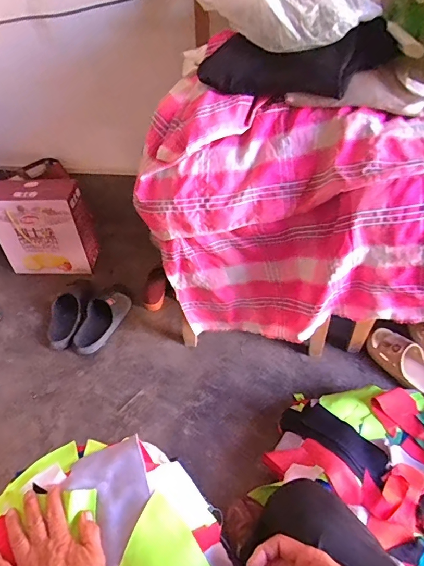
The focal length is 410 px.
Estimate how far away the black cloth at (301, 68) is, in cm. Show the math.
Edges: (197, 75), (401, 51)
True size ~ 38.4 cm
Size in pixels = sqrt((401 - 197)**2 + (75 - 51)**2) = 205 px
Depth = focal length * true size / size in pixels = 410 * 38.4 / 205 = 76.8 cm
